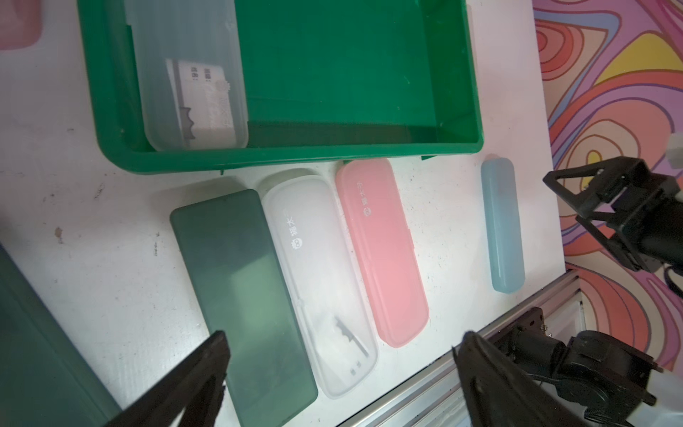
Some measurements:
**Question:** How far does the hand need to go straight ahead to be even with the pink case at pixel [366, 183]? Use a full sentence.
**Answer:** Projected onto the approach axis, the distance from the fingertips to the pink case at pixel [366, 183] comes to 19.5 cm.

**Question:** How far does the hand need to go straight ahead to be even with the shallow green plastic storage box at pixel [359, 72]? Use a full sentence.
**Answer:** Projected onto the approach axis, the distance from the fingertips to the shallow green plastic storage box at pixel [359, 72] comes to 26.9 cm.

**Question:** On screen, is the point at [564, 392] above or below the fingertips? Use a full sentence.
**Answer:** The point at [564, 392] appears below the fingertips in the frame.

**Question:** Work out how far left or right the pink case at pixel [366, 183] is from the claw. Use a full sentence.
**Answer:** Lining my fingers up with the pink case at pixel [366, 183] takes a sideways move of 2.8 cm right.

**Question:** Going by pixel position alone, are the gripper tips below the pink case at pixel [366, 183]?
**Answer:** Yes.

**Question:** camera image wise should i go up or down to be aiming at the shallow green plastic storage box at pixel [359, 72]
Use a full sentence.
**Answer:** Aiming the end effector at the shallow green plastic storage box at pixel [359, 72] requires, in the camera image, a move up.

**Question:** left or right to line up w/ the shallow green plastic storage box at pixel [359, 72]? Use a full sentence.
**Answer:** The shallow green plastic storage box at pixel [359, 72] lies to the gripper's right.

